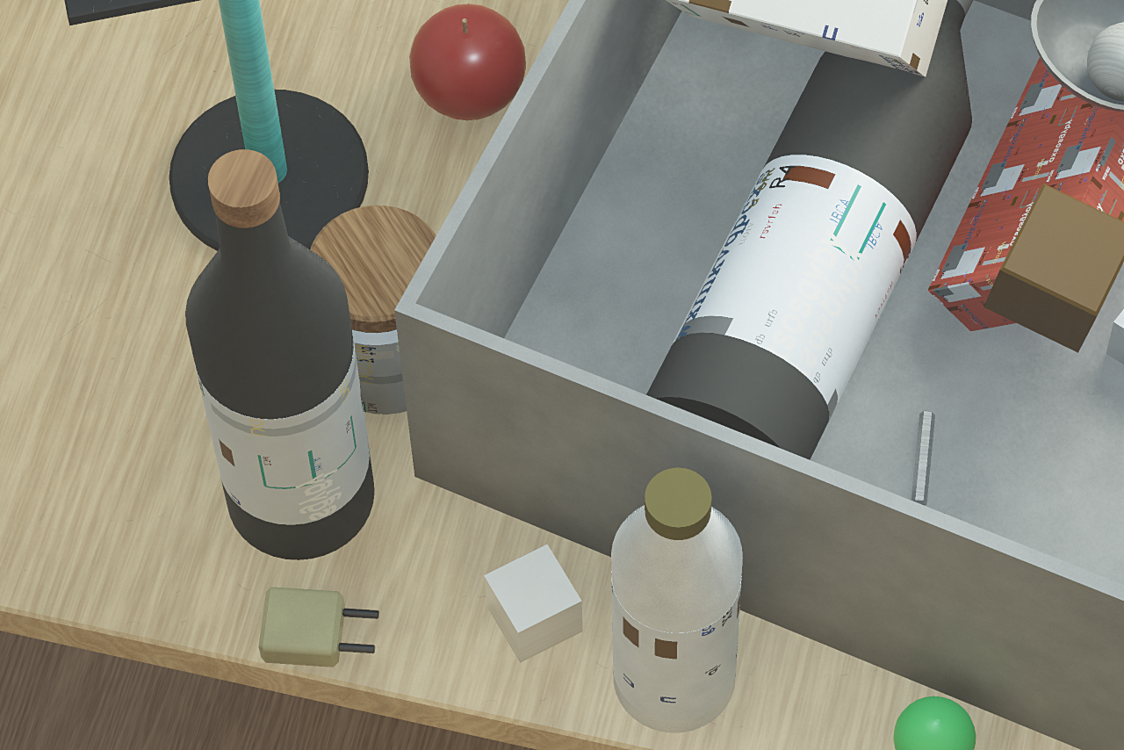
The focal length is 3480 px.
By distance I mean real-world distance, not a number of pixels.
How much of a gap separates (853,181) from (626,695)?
28.6 cm

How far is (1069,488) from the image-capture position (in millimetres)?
1772

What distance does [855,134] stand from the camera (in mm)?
1775

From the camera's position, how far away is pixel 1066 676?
1646 millimetres

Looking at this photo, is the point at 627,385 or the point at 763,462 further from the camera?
the point at 627,385

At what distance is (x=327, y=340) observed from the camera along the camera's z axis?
1605mm

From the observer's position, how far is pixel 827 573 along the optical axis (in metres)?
1.667

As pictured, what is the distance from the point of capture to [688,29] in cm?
191.5

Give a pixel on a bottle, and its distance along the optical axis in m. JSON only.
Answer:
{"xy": [675, 606], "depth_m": 1.592}

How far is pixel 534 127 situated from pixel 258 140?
17.9 cm

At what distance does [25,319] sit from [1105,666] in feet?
1.974

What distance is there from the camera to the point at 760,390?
1.706 meters

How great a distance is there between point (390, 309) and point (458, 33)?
0.654 feet

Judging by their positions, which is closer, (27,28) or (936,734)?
(936,734)

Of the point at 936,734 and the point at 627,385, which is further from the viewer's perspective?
the point at 627,385

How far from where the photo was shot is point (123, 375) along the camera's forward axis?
181.9cm

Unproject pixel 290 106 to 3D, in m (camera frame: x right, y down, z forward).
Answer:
(-0.148, -0.146, 1.889)

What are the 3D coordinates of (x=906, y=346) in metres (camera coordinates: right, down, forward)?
(0.180, -0.015, 1.815)
